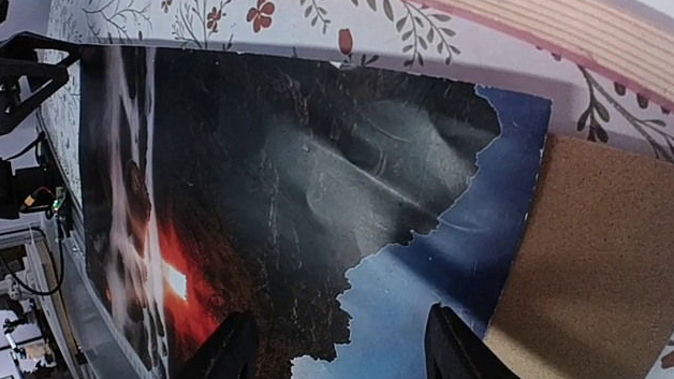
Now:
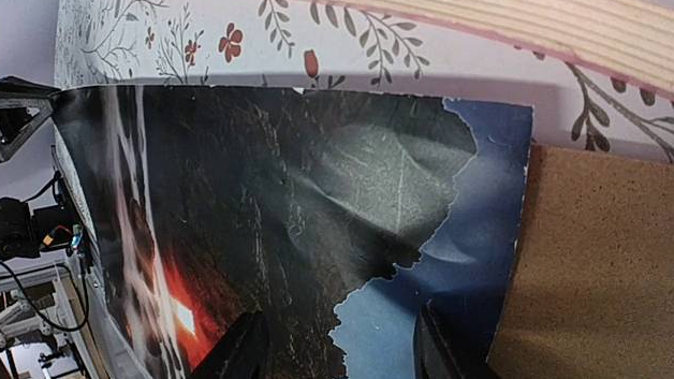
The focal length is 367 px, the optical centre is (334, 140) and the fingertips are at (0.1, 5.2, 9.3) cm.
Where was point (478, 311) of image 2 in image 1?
[486, 276]
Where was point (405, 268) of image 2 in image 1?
[421, 235]
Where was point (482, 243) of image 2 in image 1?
[496, 214]
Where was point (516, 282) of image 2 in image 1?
[522, 251]
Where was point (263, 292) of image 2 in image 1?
[271, 256]
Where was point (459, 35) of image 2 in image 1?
[489, 31]
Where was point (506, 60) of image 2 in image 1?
[527, 57]
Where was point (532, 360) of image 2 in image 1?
[530, 323]
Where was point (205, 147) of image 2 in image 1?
[225, 111]
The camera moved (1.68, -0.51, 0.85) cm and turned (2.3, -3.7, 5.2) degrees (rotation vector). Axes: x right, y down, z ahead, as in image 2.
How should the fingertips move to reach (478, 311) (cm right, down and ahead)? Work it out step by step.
In image 1: (486, 276)
Lens distortion: large, but it has little effect on this depth
Without the rotation = (486, 276) rotated by (-2.3, 3.7, -5.2) degrees = (530, 281)
Shift in x = 530 − 478 = 52 px
Pixels from centre = 530 − 334 = 196 px
Depth = (focal length × move right − pixels from centre × move ahead) ÷ shift = (367 × 1.68 − 196 × 0.85) ÷ 52 = (616.56 − 166.6) ÷ 52 = 449.96 ÷ 52 = 8.7 cm
Right of the camera ≈ 3.9 cm
Down from the camera ≈ 4.6 cm
From the fingertips = (right, down, depth) − fingertips = (3.9, 4.6, 8.7) − (0.1, 5.2, 9.3) = (3.8, -0.6, -0.6) cm
Would closing now pinch that exact spot? maybe
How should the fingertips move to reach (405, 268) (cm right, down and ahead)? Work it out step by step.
In image 1: (421, 235)
Lens distortion: small
Without the rotation = (421, 235) rotated by (-2.3, 3.7, -5.2) degrees = (457, 243)
Shift in x = 457 − 405 = 52 px
Pixels from centre = 457 − 334 = 123 px
Depth = (focal length × move right − pixels from centre × move ahead) ÷ shift = (367 × 1.68 − 123 × 0.85) ÷ 52 = (616.56 − 104.55) ÷ 52 = 512.01 ÷ 52 = 9.8 cm
Right of the camera ≈ 2.0 cm
Down from the camera ≈ 3.6 cm
From the fingertips = (right, down, depth) − fingertips = (2.0, 3.6, 9.8) − (0.1, 5.2, 9.3) = (1.9, -1.6, 0.5) cm
Would closing now pinch that exact spot? maybe
